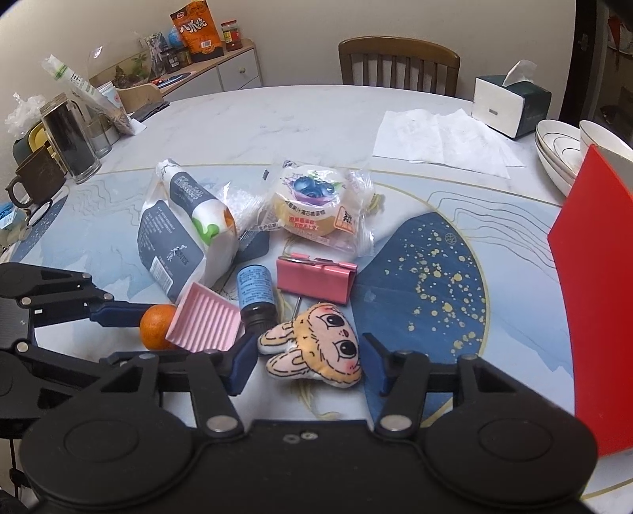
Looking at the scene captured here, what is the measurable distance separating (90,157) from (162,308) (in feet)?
1.503

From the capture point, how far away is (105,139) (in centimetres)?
46.1

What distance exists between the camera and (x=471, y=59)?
2.479ft

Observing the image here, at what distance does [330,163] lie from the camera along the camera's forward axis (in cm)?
31.0

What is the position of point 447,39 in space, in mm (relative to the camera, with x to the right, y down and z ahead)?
(496, -832, 731)

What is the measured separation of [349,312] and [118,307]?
0.156 m

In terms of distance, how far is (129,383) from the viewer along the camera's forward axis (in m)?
0.070

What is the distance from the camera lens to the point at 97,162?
1.398ft

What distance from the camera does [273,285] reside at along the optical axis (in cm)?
21.7

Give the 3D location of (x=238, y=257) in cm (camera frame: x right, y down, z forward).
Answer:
(-5.9, -1.1, 23.9)

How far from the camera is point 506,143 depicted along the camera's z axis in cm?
31.6

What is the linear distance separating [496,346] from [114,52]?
1.177m

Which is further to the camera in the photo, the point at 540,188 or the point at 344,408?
the point at 540,188

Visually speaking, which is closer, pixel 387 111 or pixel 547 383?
pixel 547 383

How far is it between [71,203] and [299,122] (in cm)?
40.5

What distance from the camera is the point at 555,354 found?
151 millimetres

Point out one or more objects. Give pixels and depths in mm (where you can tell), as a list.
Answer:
- blueberry pastry packet (317, 202): 214 mm
- orange (156, 326): 163 mm
- brown bottle (255, 293): 183 mm
- pink binder clip (315, 279): 193 mm
- mug (36, 178)
- chair (399, 46): 789 mm

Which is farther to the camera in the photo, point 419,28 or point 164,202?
point 419,28
